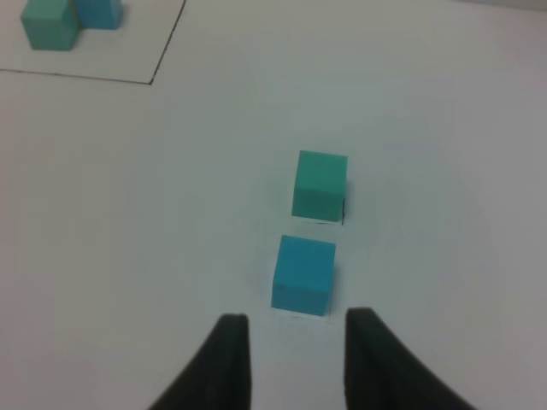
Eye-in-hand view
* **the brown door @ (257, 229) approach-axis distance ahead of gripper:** Not visible.
* **the blue cube @ (302, 275) lateral side vs the fingertips:** Right.
* **jaw tips to the teal cube @ (320, 184) forward along the tool axis:** 29 cm.
